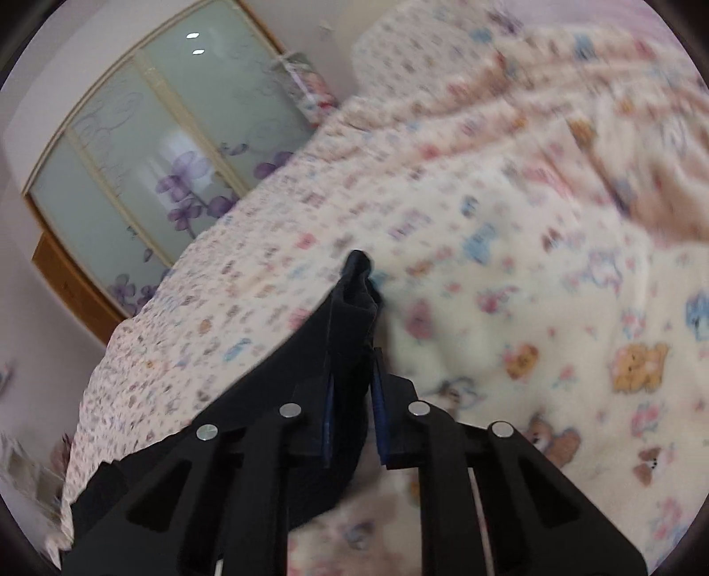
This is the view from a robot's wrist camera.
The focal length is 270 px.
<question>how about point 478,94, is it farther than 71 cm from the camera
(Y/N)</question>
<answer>N</answer>
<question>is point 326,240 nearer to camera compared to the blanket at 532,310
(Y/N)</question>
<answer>N</answer>
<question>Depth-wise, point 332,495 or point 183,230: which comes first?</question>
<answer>point 332,495</answer>
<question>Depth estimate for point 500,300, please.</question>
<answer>15.9 cm</answer>
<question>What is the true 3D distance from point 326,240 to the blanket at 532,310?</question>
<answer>26.9 cm</answer>
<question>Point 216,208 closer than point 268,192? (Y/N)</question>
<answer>N</answer>
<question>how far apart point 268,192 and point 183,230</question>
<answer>145.9 cm</answer>
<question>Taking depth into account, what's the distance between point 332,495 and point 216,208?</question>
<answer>219.2 cm</answer>
